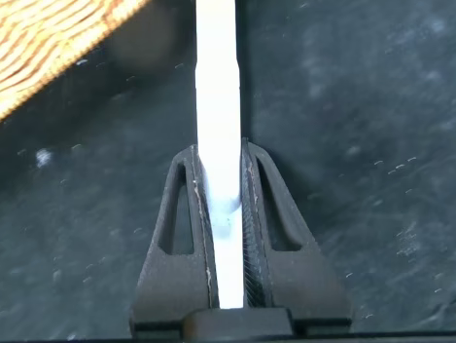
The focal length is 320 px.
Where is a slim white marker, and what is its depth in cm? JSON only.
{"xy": [216, 90], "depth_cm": 10.3}
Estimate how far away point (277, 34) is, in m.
0.118
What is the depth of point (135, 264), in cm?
13.4
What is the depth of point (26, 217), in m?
0.134
